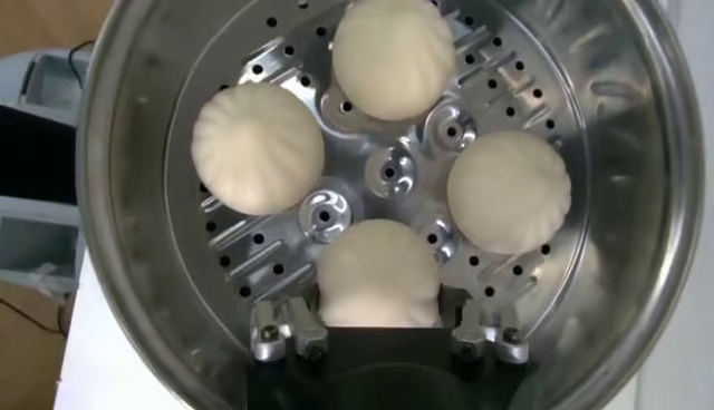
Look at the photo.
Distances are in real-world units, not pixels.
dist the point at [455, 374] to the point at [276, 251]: 14.7 cm
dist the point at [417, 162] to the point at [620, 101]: 11.9 cm
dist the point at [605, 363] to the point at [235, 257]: 22.5 cm
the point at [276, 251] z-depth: 24.9 cm
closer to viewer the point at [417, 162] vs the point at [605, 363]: the point at [605, 363]
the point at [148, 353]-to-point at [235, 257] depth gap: 4.6 cm
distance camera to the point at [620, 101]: 20.2 cm
